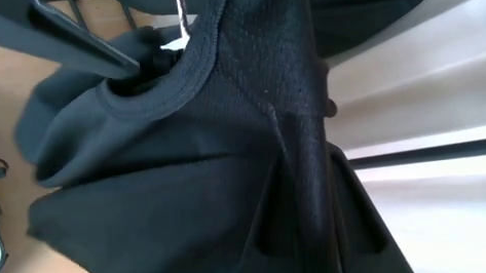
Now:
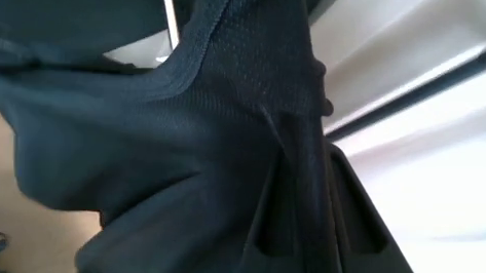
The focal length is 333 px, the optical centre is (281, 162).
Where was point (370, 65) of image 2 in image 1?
[410, 104]
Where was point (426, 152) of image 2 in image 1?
[438, 202]
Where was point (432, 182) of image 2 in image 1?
[434, 231]
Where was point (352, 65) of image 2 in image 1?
[392, 99]
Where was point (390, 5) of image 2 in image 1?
[448, 55]
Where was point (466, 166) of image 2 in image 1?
[473, 227]
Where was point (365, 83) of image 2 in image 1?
[399, 120]
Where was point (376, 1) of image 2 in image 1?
[435, 47]
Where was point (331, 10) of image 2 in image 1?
[388, 42]
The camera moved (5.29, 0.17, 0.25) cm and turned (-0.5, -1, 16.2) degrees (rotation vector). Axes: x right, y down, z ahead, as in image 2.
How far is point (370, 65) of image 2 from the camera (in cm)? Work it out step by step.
Same point in image 1: (410, 104)
Lens distortion: small
With the camera's turn undone = (410, 104) rotated by (0.5, 1, -16.2) degrees = (395, 66)
Parallax in x = 395 - 370 = 25 px
Pixels from centre = 395 - 281 = 114 px
Depth = (focal length * move right - pixels from centre * move ahead) / parallax = (333 * 5.29 - 114 * 0.25) / 25 = (1761.57 - 28.5) / 25 = 1733.07 / 25 = 69.3 cm
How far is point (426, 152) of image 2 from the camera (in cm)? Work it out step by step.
Same point in image 1: (438, 202)
Lens distortion: small
With the camera's turn undone = (438, 202) rotated by (0.5, 1, -16.2) degrees = (450, 153)
Parallax in x = 450 - 426 = 24 px
Pixels from centre = 450 - 281 = 169 px
Depth = (focal length * move right - pixels from centre * move ahead) / parallax = (333 * 5.29 - 169 * 0.25) / 24 = (1761.57 - 42.25) / 24 = 1719.32 / 24 = 71.6 cm
